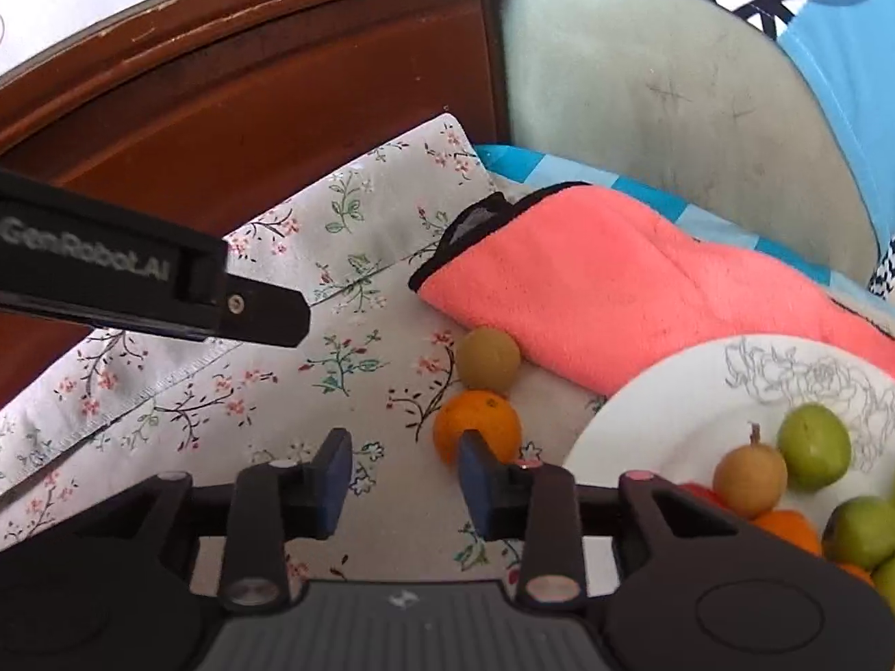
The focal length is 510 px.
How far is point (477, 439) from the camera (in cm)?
12.3
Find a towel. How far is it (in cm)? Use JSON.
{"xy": [600, 289], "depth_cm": 21.3}
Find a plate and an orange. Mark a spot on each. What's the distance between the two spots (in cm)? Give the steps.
Plate: pixel (676, 418), depth: about 17.0 cm
Orange: pixel (486, 412), depth: about 18.3 cm
Gap across the image: about 7.3 cm
Depth gap = 18.3 - 17.0 = 1.3 cm
Total distance = sqrt(gap across the image^2 + depth gap^2) = sqrt(7.3^2 + 1.3^2) = 7.4 cm
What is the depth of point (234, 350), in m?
0.269
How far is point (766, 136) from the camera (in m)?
0.235
